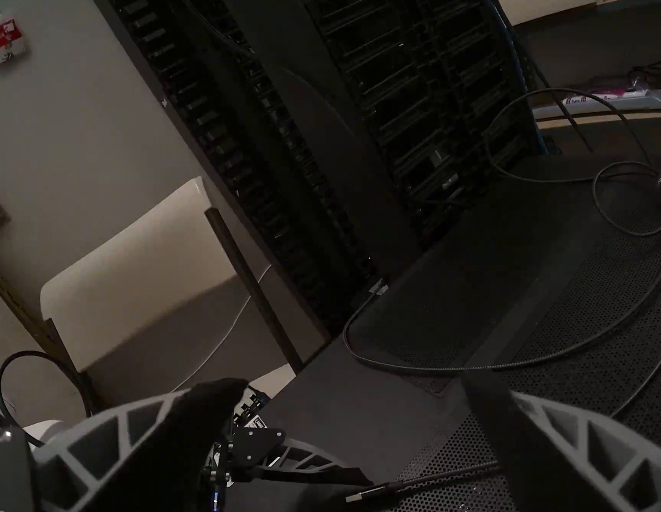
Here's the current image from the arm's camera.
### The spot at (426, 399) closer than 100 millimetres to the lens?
nope

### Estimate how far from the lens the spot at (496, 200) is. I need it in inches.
18.6 inches

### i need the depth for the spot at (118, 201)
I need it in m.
0.985 metres

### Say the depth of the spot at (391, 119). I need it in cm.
44.3 centimetres

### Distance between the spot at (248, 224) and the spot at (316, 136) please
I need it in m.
0.630 metres

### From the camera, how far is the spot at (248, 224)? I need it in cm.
108.3 centimetres

